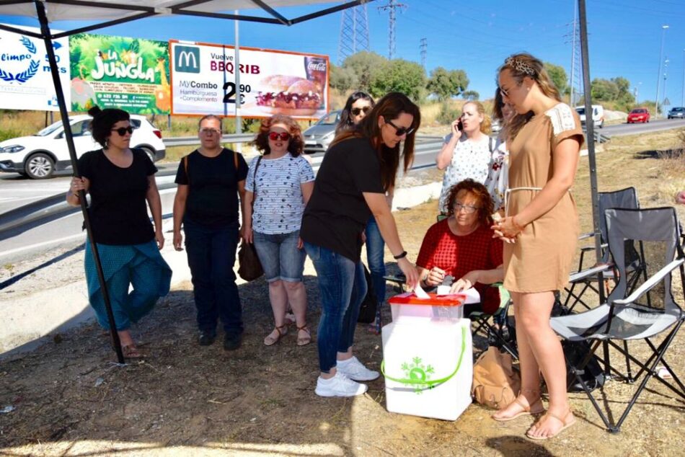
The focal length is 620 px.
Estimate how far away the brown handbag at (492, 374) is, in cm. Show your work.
Edge pixels: (495, 347), (495, 410)
Actual span ≈ 34.0 cm
Span in pixels = 410 - 347 = 63 px
Depth = focal length · actual span / span in pixels = 620 · 34.0 / 63 = 334.6 cm
